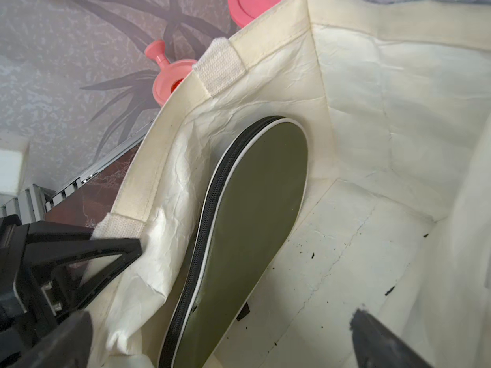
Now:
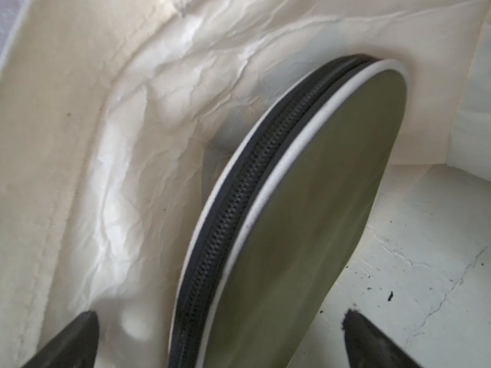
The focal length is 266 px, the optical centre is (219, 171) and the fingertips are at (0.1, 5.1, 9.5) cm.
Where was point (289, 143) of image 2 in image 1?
[242, 149]
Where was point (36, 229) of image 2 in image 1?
[155, 164]
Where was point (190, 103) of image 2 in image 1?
[207, 129]
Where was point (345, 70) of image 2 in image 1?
[268, 121]
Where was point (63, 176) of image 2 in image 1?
[165, 146]
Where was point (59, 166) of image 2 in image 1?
[164, 142]
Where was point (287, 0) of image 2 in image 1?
[247, 95]
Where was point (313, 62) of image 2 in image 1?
[258, 117]
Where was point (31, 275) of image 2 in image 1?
[151, 182]
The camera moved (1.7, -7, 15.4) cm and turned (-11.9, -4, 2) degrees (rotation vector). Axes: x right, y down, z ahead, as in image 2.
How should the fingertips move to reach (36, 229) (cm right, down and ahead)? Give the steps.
In image 1: (155, 164)
Lens distortion: small
Without the rotation = (155, 164) rotated by (11.9, 4, -2) degrees = (172, 110)
Disparity in x = 172 - 36 = 136 px
Pixels from centre = 172 - 219 = -47 px
Depth = (focal length · move right - pixels from centre · move ahead) / disparity = (266 · 1.7 - (-47) · 15.4) / 136 = (452.2 - (-723.8)) / 136 = 1176 / 136 = 8.6 cm
Right of the camera = (x - centre x) · depth / focal length = (36 - 219) · 8.6 / 266 = -5.9 cm
Down from the camera = (y - centre y) · depth / focal length = (229 - 171) · 8.6 / 266 = 1.9 cm
Offset = (right, down, depth) - fingertips = (-5.9, 1.9, 8.6) - (0.1, 5.1, 9.5) = (-6.0, -3.2, -0.9) cm
Between the fingers? no
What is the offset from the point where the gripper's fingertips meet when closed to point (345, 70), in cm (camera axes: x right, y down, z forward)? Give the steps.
In image 1: (268, 121)
Lens distortion: small
Without the rotation = (268, 121) rotated by (11.9, 4, -2) degrees = (288, 57)
Disparity in x = 288 - 345 = -57 px
Pixels from centre = 288 - 219 = 69 px
Depth = (focal length · move right - pixels from centre · move ahead) / disparity = (266 · 1.7 - 69 · 15.4) / (-57) = (452.2 - 1062.6) / (-57) = -610.4 / (-57) = 10.7 cm
Right of the camera ≈ 5.1 cm
Down from the camera ≈ -3.8 cm
Offset = (right, down, depth) - fingertips = (5.1, -3.8, 10.7) - (0.1, 5.1, 9.5) = (5.0, -8.9, 1.2) cm
Between the fingers? no
